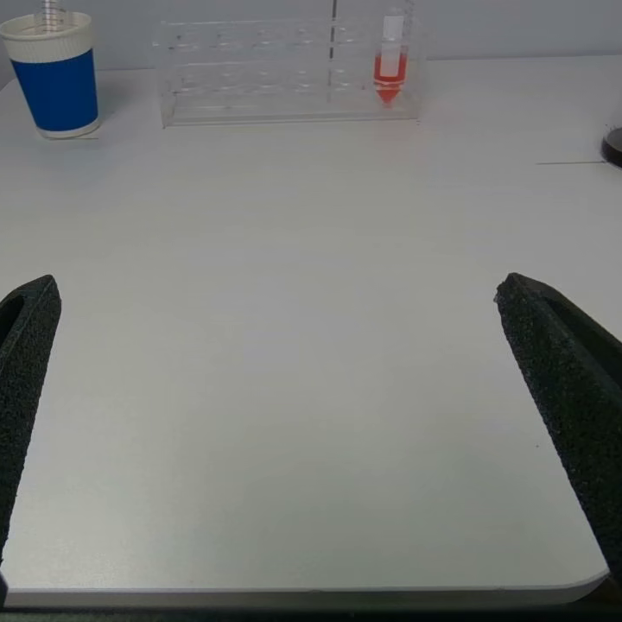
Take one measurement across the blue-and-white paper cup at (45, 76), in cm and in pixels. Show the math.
Real size ≈ 6.5 cm
Edge pixels: (18, 79), (93, 73)
Apparent size = √((93 − 18)² + (79 − 73)²) = 75 px
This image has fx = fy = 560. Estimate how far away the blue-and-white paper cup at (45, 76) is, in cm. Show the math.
Distance from the camera = focal length × real size / apparent size = 560 × 6.5 / 75 = 48.5 cm
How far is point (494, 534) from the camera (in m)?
0.21
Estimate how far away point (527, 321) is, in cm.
11.3
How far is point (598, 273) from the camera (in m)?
0.33
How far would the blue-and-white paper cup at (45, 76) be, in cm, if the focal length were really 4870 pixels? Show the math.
Distance from the camera = focal length × real size / apparent size = 4870 × 6.5 / 75 = 422.1 cm
